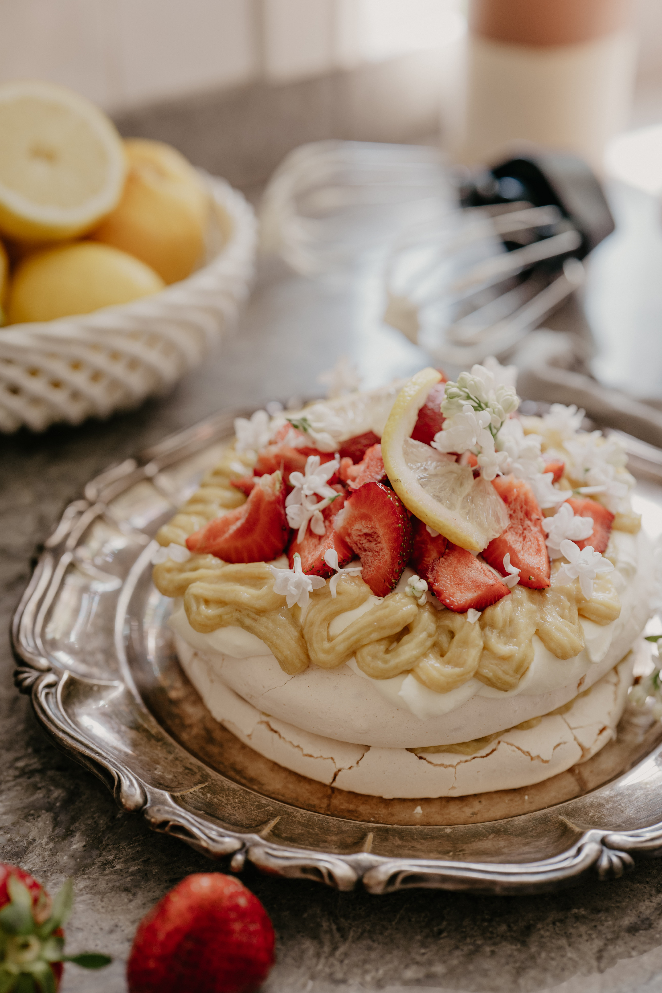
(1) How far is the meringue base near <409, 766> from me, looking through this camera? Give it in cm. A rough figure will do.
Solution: 52
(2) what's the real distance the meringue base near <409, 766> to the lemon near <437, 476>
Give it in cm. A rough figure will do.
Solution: 11
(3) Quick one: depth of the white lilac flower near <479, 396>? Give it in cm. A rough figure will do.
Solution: 52
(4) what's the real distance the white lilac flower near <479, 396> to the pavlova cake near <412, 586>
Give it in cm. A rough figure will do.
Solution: 8
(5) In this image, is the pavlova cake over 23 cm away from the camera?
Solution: Yes.
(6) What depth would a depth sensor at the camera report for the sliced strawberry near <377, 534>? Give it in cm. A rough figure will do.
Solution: 52
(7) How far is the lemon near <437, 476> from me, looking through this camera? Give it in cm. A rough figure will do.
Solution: 52
